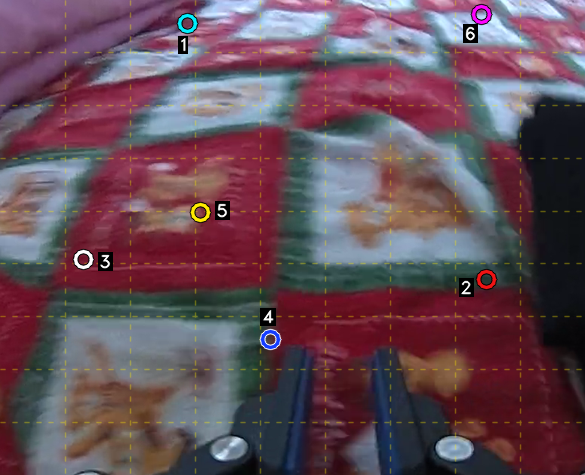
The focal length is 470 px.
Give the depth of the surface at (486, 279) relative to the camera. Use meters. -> Around 0.145 meters
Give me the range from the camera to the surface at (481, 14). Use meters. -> Around 0.444 meters
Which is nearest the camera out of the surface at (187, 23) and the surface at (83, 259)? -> The surface at (83, 259)
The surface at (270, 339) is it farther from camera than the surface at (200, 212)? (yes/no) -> No
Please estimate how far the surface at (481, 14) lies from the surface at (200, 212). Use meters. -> Around 0.431 meters
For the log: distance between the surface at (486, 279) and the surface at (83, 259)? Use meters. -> Around 0.156 meters
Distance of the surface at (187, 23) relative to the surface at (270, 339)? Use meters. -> Around 0.478 meters
